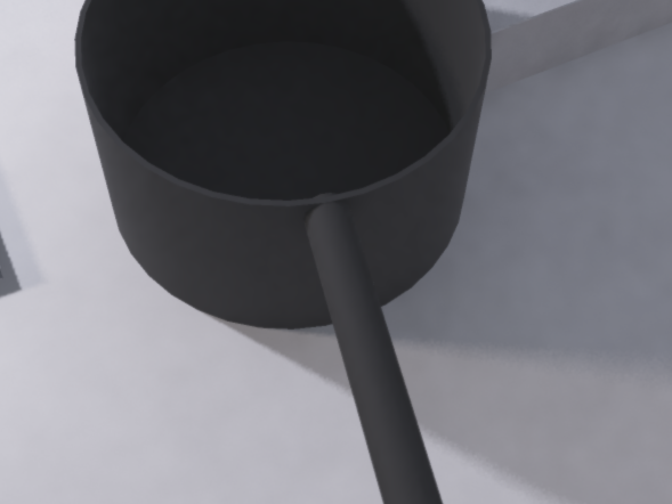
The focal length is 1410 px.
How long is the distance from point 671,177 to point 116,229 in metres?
0.305

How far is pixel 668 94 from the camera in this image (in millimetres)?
811

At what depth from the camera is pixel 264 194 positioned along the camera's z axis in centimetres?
76.4

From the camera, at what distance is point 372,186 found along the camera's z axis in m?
0.631

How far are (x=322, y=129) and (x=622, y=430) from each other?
0.775 feet

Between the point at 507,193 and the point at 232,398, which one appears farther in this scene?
the point at 507,193

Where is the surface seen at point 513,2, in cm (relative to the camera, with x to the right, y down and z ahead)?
(9.8, -13.7, 77.6)

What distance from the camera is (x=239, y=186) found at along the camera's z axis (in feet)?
2.515

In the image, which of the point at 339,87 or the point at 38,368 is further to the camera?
the point at 339,87

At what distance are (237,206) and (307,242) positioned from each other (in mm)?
42

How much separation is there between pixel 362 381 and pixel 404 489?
2.16 inches

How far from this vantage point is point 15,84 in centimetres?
80.8

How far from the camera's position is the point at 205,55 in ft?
2.668

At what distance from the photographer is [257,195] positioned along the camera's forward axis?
763 mm

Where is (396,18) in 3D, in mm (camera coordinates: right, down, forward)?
(33, -129, 779)

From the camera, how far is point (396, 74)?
2.660 ft

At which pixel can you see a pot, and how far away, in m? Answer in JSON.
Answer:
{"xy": [292, 133], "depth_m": 0.786}
